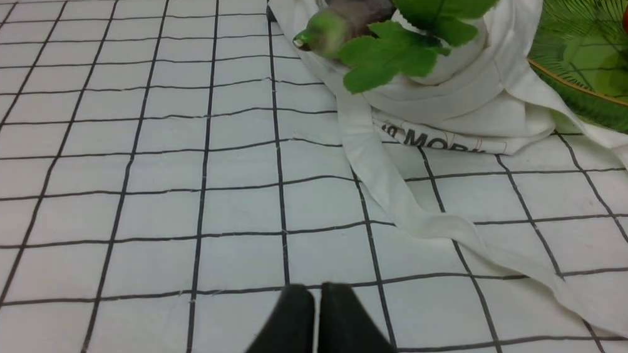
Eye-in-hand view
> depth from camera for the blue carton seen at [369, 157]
I'd need a view that shows the blue carton, and this one doesn't.
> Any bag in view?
yes
